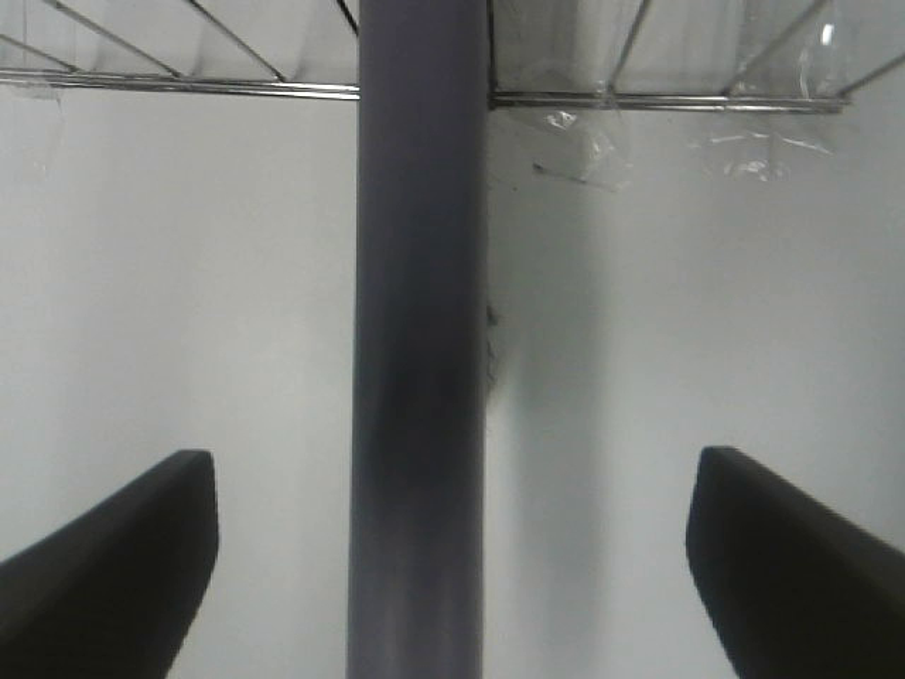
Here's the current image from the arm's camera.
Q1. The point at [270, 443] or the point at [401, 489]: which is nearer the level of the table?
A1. point at [270, 443]

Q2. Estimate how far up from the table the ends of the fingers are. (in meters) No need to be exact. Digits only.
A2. 0.14

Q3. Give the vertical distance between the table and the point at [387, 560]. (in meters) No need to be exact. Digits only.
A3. 0.12

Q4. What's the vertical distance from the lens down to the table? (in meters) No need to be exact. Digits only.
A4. 0.25

